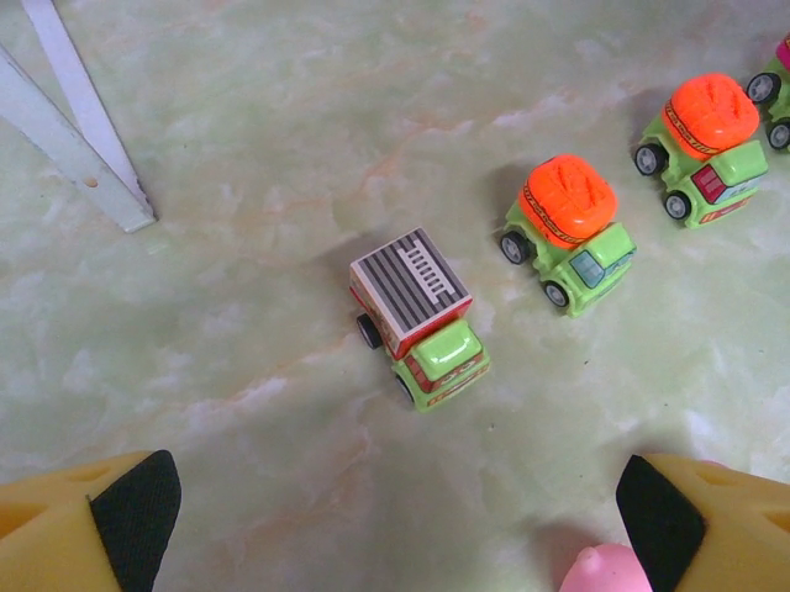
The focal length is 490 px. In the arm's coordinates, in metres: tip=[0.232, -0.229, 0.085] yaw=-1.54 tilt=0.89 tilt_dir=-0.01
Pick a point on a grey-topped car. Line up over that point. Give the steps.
Grey-topped car: pixel (420, 315)
Going straight down, the gripper lands at: (388, 464)
Gap right in the picture ≈ 0.007 m
Gap up in the picture ≈ 0.040 m
Picture right, in the arm's axes = (cos(yaw), sin(yaw)) = (cos(-1.54), sin(-1.54)) = (0.031, -1.000)
Picture up, in the arm's axes = (-sin(yaw), cos(yaw)) = (1.000, 0.031)
Move = gap right × picture right + gap up × picture up = 0.007 × (0.031, -1.000) + 0.040 × (1.000, 0.031) = (0.040, -0.006) m
Goal = tip + move = (0.232, -0.229) + (0.040, -0.006) = (0.272, -0.235) m
Distance to move = √(0.040² + (-0.006)²) = 0.040 m
Lined up before moving (within 0.02 m)? 0.040 ≥ 0.02, so no
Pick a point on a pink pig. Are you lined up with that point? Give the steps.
Pink pig: pixel (605, 574)
Going straight down, the gripper lands at: (388, 464)
Gap right in the picture ≈ 0.060 m
Gap up in the picture ≈ -0.029 m
Picture right, in the arm's axes = (cos(yaw), sin(yaw)) = (cos(-1.54), sin(-1.54)) = (0.031, -1.000)
Picture up, in the arm's axes = (-sin(yaw), cos(yaw)) = (1.000, 0.031)
Move = gap right × picture right + gap up × picture up = 0.060 × (0.031, -1.000) + (-0.029) × (1.000, 0.031) = (-0.027, -0.061) m
Goal = tip + move = (0.232, -0.229) + (-0.027, -0.061) = (0.205, -0.290) m
Distance to move = √((-0.027)² + (-0.061)²) = 0.067 m
Lined up (within 0.02 m)? 0.067 ≥ 0.02, so no
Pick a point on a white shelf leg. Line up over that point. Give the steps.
White shelf leg: pixel (59, 138)
Going straight down, the gripper lands at: (388, 464)
Gap right in the picture ≈ -0.095 m
Gap up in the picture ≈ 0.081 m
Picture right, in the arm's axes = (cos(yaw), sin(yaw)) = (cos(-1.54), sin(-1.54)) = (0.031, -1.000)
Picture up, in the arm's axes = (-sin(yaw), cos(yaw)) = (1.000, 0.031)
Move = gap right × picture right + gap up × picture up = -0.095 × (0.031, -1.000) + 0.081 × (1.000, 0.031) = (0.078, 0.098) m
Goal = tip + move = (0.232, -0.229) + (0.078, 0.098) = (0.310, -0.131) m
Distance to move = √(0.078² + 0.098²) = 0.125 m
Lined up before moving (within 0.02 m)? 0.125 ≥ 0.02, so no
